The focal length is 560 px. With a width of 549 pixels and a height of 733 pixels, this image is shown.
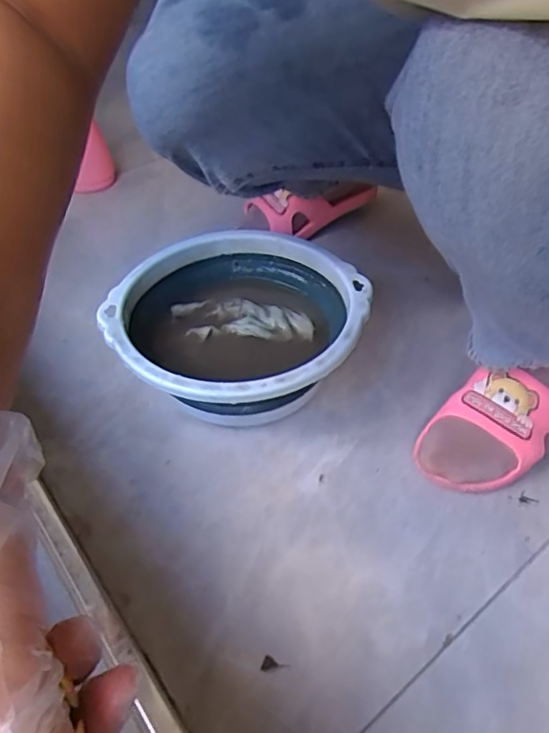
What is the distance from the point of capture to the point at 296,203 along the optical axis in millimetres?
728

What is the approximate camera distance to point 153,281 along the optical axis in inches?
22.68

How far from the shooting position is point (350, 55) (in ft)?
1.390

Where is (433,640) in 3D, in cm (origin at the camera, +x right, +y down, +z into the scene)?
(11.1, 19.1, 39.4)

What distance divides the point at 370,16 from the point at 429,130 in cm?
25.0

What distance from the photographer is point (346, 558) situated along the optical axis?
1.448 feet

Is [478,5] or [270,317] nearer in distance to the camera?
[478,5]

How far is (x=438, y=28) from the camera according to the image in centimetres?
22.8

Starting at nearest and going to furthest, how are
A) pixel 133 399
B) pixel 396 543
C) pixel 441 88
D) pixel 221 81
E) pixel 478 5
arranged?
pixel 478 5 < pixel 441 88 < pixel 221 81 < pixel 396 543 < pixel 133 399

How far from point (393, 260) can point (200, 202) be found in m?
0.310

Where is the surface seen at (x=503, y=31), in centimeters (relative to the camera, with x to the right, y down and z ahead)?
(8.5, -12.5, 21.0)

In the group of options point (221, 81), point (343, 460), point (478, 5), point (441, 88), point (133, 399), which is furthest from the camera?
point (133, 399)

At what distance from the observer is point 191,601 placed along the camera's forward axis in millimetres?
419

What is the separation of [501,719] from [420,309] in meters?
0.413

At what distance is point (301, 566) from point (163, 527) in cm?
11.6

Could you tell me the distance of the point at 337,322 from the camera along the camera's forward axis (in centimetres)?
55.2

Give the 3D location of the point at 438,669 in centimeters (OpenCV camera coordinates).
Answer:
(11.1, 20.4, 38.1)

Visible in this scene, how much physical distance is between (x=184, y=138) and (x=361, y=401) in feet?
0.954

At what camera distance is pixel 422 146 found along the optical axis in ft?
0.815

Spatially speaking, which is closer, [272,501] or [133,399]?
[272,501]

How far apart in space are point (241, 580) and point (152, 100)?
366mm

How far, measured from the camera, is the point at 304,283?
0.593 meters

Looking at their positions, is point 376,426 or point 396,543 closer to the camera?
point 396,543
